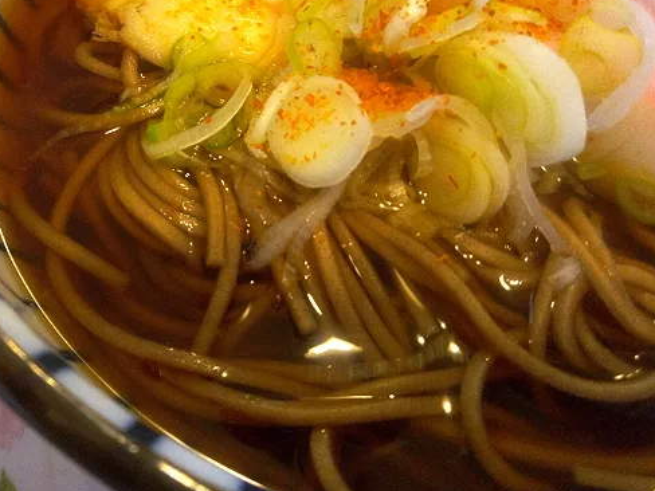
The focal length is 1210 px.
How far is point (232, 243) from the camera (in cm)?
18.9
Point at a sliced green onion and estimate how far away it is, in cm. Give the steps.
Location: (518, 91)
Edge pixels: (451, 42), (585, 141)
Size in pixels = √((585 - 451)² + (141 - 42)²) = 167 px
True size ≈ 2.5 cm
Distance from the camera = focal length · true size / size in pixels = 1210 · 2.5 / 167 = 18.1 cm
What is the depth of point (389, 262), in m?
0.191
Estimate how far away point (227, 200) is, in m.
0.193
